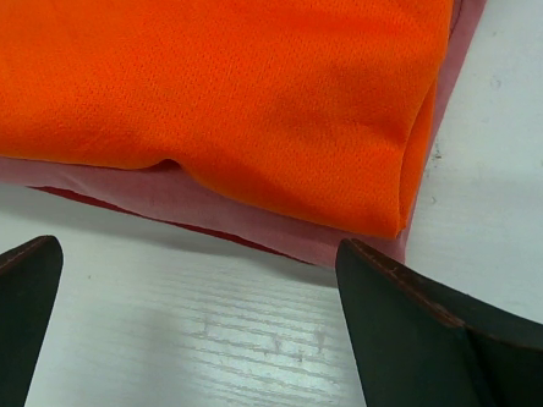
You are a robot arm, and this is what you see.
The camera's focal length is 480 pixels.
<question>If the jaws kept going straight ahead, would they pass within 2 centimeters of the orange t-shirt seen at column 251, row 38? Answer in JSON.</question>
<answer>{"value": false}</answer>
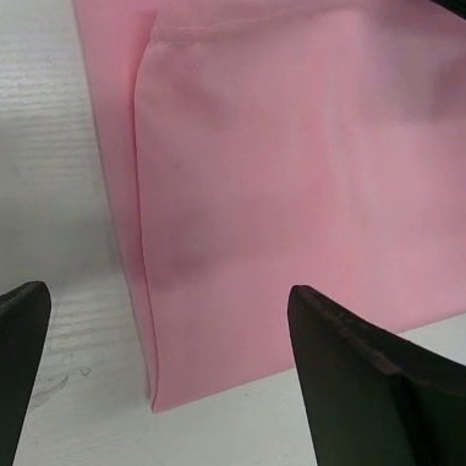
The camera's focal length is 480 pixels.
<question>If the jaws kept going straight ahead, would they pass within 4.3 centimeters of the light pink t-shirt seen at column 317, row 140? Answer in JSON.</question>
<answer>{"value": false}</answer>
